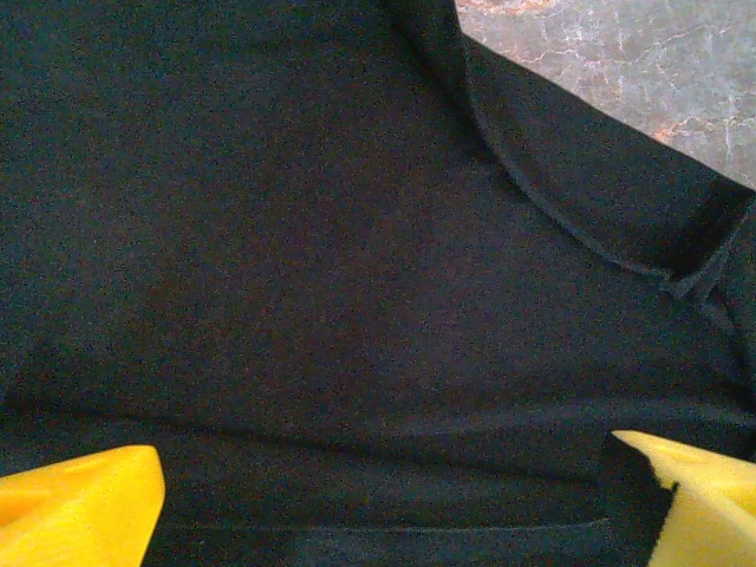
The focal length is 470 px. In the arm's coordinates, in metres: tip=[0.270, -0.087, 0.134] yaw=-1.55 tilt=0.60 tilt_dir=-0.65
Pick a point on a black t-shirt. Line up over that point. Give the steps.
Black t-shirt: pixel (297, 261)
Spot straight below the gripper: (274, 366)
Error right in the picture ~ 0.010 m
Error up in the picture ~ 0.047 m
Picture right, in the arm's axes = (cos(yaw), sin(yaw)) = (cos(-1.55), sin(-1.55)) = (0.021, -1.000)
Picture up, in the arm's axes = (-sin(yaw), cos(yaw)) = (1.000, 0.021)
Move = error right * picture right + error up * picture up = 0.010 * (0.021, -1.000) + 0.047 * (1.000, 0.021) = (0.047, -0.009) m
Target = tip + move = (0.270, -0.087) + (0.047, -0.009) = (0.317, -0.096) m
Distance to move = sqrt(0.047**2 + (-0.009)**2) = 0.048 m
Lined up before the move (within 0.02 m)? 0.048 >= 0.02, so no
